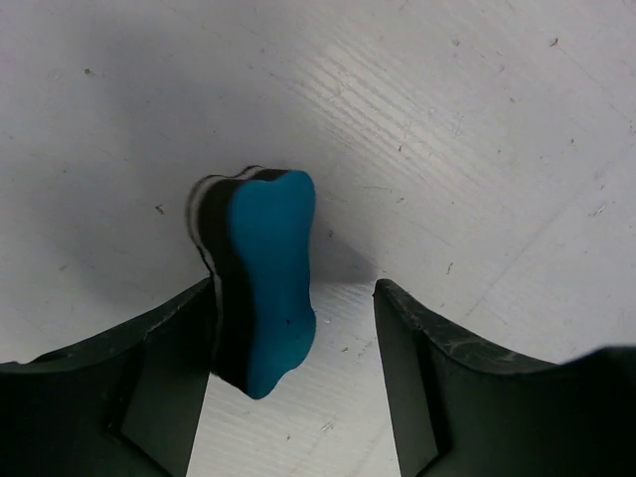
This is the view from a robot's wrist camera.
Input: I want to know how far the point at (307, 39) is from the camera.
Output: The point at (307, 39) sits about 12.1 centimeters away.
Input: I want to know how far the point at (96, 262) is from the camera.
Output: The point at (96, 262) sits about 14.1 centimeters away.
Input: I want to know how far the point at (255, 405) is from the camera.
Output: The point at (255, 405) sits about 17.4 centimeters away.
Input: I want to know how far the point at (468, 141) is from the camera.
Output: The point at (468, 141) sits about 13.9 centimeters away.
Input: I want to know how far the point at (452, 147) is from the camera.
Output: The point at (452, 147) sits about 13.9 centimeters away.
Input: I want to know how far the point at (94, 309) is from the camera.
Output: The point at (94, 309) sits about 14.8 centimeters away.
